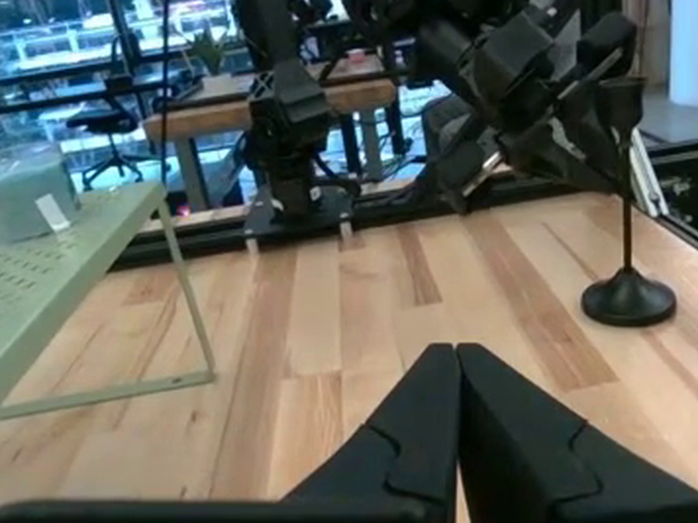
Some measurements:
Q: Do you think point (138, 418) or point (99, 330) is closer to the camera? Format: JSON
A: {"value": "point (138, 418)"}
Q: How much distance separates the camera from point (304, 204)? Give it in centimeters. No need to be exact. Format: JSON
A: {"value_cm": 76}
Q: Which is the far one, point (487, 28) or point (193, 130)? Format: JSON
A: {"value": "point (193, 130)"}
